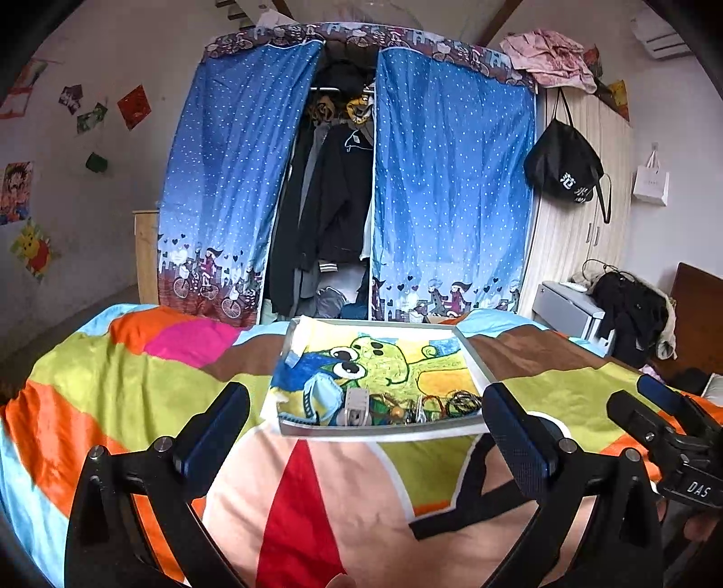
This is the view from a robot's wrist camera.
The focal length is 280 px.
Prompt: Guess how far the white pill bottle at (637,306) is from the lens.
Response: White pill bottle not visible.

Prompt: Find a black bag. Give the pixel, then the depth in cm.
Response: (563,170), 76.6 centimeters

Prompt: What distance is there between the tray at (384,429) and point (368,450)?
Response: 4.0 centimeters.

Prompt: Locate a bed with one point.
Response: (136,362)

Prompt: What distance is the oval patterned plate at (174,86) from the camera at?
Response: Oval patterned plate not found.

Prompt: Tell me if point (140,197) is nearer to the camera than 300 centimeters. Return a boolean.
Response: True

